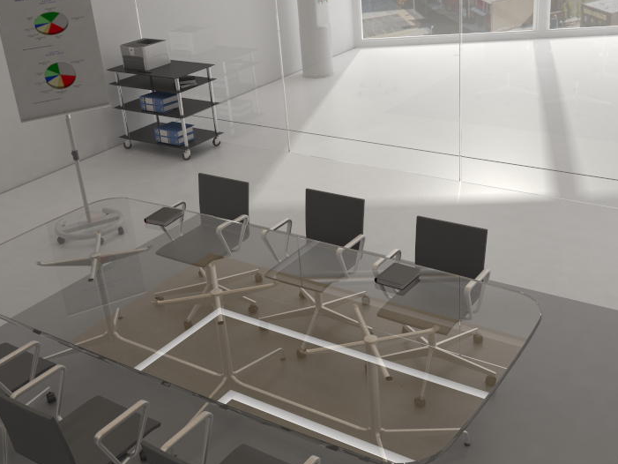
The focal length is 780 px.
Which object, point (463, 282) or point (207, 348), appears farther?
point (463, 282)

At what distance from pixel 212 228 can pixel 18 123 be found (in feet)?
12.1

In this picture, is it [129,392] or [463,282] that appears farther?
[129,392]

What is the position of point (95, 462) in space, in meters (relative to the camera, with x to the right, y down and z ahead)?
(-0.89, 0.96, 3.32)

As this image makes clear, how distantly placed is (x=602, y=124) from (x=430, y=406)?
372 cm

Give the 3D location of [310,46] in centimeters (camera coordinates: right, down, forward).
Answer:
(2, -172, 720)

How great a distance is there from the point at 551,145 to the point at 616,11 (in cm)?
116

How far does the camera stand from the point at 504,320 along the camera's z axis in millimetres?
3488

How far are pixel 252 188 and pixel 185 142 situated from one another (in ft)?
3.73

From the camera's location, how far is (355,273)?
3991mm

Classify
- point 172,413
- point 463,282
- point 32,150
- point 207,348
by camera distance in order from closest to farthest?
point 207,348, point 463,282, point 172,413, point 32,150

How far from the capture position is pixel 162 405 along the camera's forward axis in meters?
4.33

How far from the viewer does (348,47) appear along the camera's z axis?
6961mm

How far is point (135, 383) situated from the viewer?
4533 millimetres

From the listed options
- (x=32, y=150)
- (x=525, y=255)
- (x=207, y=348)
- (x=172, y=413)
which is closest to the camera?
(x=207, y=348)

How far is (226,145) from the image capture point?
823 centimetres

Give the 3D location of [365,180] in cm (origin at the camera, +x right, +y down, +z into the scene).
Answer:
(51, -47, 704)

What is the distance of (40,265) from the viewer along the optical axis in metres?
4.37

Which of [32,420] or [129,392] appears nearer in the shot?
[32,420]

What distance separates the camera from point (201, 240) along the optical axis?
4493 mm

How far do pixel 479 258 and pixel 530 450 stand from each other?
1.02 metres

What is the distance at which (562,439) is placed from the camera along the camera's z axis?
150 inches

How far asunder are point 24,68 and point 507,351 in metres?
4.14
